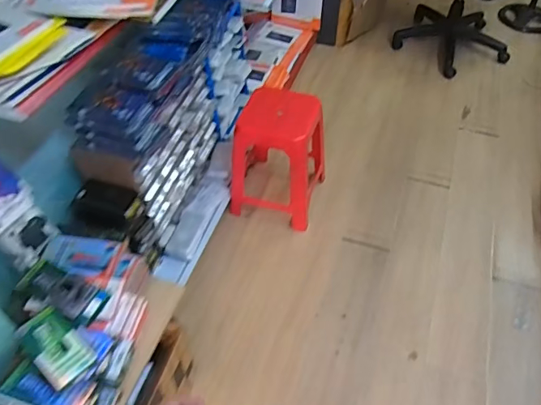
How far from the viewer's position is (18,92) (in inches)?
30.66

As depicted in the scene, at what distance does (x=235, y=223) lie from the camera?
1.797 metres

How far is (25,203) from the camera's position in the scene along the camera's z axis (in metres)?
1.103

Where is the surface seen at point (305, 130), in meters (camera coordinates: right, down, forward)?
(0.120, -0.248, 1.569)

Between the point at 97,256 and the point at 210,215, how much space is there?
58.3cm

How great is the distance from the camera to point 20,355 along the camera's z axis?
1014 millimetres

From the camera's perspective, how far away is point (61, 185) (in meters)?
1.393

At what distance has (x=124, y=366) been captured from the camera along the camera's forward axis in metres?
1.081

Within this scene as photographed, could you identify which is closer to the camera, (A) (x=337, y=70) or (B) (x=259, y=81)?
(B) (x=259, y=81)

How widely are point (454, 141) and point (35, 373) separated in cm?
183.3

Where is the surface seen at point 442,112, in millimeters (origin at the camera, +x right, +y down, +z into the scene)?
(828, -435, 2192)

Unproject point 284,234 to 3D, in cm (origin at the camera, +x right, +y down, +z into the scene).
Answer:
(5.4, 12.3, 176.1)

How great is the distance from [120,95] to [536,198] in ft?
5.463

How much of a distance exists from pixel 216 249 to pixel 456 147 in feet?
3.828

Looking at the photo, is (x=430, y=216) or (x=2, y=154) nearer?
(x=2, y=154)

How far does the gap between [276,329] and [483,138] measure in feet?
4.362

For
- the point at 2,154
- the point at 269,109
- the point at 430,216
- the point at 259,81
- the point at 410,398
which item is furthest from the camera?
the point at 259,81

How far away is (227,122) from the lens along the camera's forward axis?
6.154 feet

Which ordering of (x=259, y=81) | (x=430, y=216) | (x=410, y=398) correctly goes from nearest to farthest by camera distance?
1. (x=410, y=398)
2. (x=430, y=216)
3. (x=259, y=81)

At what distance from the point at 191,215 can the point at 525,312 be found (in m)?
1.202

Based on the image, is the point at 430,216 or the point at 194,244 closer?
the point at 194,244

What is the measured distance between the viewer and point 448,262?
167.4 cm

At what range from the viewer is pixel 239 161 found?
1641 millimetres
